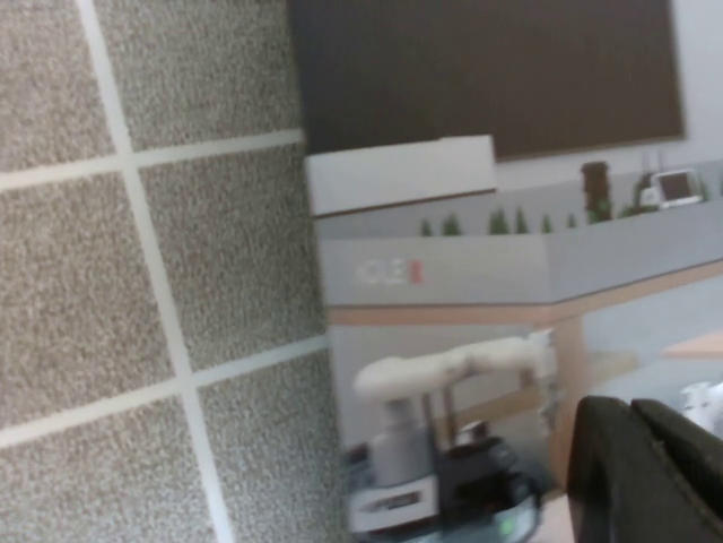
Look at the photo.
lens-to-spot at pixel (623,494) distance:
0.082 m
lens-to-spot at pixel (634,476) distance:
0.085 m
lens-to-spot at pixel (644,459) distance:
0.089 m
